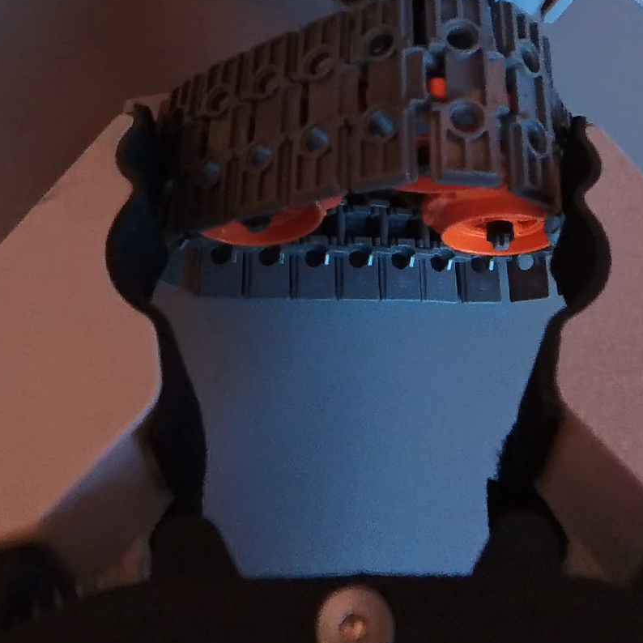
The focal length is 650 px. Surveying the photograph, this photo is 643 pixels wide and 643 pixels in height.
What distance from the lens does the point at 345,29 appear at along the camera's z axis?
0.109 metres

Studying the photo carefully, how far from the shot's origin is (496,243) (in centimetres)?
14.3

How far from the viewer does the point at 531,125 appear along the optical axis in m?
0.108

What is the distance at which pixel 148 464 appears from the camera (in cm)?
7.6

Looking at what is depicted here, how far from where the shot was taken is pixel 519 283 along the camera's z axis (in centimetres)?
17.7

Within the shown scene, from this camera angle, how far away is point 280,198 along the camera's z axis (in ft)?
0.361

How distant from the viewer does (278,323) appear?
0.563 ft

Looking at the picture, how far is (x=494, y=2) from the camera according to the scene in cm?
10.8
